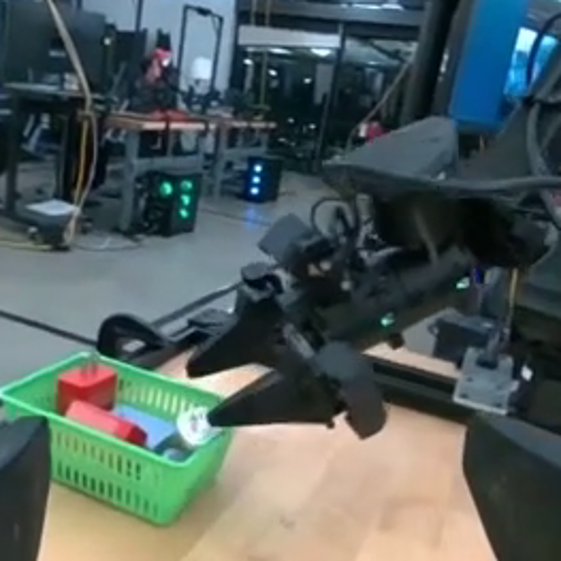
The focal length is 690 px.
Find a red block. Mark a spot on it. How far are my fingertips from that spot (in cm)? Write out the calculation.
Where the fingertips would meet: at (255, 437), depth ≈ 11.0 cm
Red block: at (84, 382), depth ≈ 52.6 cm
Forward = object depth - fingertip depth = 52.6 - 11.0 = 41.6 cm
Right of the fingertips ≈ -9.1 cm
Down from the fingertips ≈ 3.1 cm
Straight-line distance = √(forward² + right² + down²) = √(41.6² + (-9.1)² + 3.1²) = 42.7 cm
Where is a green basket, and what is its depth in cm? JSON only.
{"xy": [146, 483], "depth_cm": 45.1}
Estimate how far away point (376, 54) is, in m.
5.25
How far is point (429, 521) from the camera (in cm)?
51.0
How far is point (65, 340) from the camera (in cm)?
302.3
